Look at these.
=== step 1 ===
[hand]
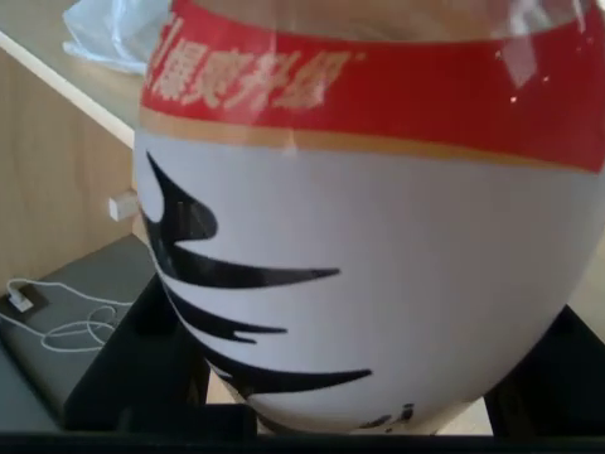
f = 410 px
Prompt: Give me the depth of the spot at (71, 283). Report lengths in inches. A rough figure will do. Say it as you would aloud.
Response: fifty inches

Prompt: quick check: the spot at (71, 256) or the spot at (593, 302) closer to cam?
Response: the spot at (593, 302)

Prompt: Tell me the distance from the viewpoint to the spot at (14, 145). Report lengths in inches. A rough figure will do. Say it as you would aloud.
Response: thirty-nine inches

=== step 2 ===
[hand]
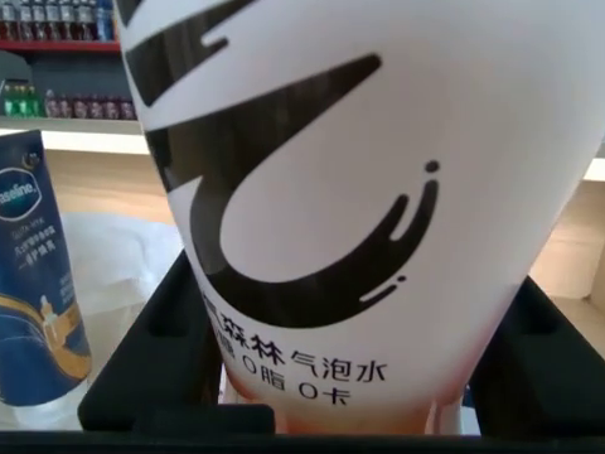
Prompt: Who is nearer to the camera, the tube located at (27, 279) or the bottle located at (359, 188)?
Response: the bottle

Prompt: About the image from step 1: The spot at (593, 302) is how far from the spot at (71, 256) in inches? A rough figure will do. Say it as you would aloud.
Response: fifty-three inches

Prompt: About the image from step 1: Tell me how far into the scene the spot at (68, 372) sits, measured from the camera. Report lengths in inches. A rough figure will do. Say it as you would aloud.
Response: forty-four inches

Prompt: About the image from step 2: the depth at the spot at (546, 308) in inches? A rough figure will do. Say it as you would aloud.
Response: three inches

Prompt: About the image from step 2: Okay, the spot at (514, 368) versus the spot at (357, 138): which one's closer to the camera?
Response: the spot at (357, 138)

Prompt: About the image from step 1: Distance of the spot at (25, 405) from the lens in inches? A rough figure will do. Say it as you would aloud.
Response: forty-one inches

